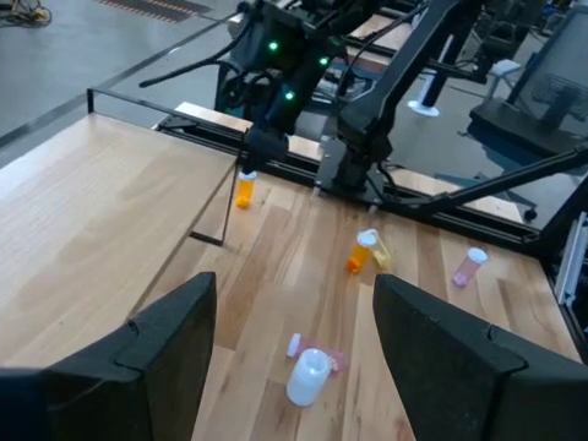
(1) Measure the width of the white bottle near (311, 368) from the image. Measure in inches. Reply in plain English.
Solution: The white bottle near (311, 368) is roughly 1.2 in across.
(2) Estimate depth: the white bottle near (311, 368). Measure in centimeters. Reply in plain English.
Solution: The depth of the white bottle near (311, 368) is 38.3 cm.
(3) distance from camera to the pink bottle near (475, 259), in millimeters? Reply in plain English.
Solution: The camera sees the pink bottle near (475, 259) at a depth of 569 mm.
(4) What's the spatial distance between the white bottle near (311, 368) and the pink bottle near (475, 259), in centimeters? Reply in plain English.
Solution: A string stretched from the white bottle near (311, 368) to the pink bottle near (475, 259) would measure 33.0 cm.
